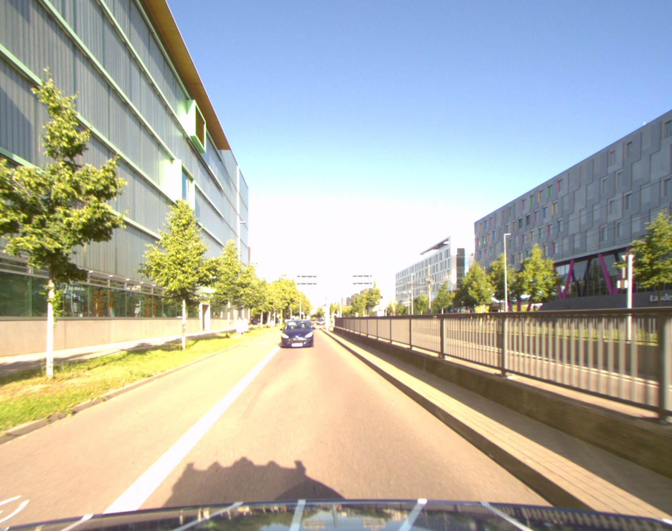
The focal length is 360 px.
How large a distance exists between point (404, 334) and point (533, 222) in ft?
260

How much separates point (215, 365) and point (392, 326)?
6.57 m

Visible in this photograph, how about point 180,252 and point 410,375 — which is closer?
point 410,375

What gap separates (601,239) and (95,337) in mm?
70895

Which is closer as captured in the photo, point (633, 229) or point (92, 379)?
point (92, 379)

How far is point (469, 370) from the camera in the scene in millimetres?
6553

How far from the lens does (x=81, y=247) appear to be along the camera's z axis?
7.92 metres

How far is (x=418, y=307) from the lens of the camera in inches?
2625

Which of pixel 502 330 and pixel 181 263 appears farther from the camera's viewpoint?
pixel 181 263

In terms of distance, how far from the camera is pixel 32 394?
21.9ft

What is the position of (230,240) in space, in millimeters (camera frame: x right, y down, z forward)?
(-8318, -1811, 27451)

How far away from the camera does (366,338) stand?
17.5 meters

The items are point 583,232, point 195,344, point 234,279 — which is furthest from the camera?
point 583,232

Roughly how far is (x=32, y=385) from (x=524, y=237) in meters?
89.3

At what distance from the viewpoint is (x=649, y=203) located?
180 ft

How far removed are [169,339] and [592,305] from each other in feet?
217

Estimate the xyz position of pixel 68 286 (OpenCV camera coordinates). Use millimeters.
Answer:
(-7064, 532, 8749)

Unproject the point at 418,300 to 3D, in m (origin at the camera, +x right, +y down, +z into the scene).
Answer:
(14.63, 6.85, 66.48)

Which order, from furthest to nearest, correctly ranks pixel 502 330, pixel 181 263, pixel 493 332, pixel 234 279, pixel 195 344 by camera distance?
pixel 234 279, pixel 195 344, pixel 181 263, pixel 493 332, pixel 502 330

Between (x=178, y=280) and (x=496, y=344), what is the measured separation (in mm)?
12925

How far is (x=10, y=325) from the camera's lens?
1173 cm

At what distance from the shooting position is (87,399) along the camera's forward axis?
642 cm

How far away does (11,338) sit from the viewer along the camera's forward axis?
1170cm
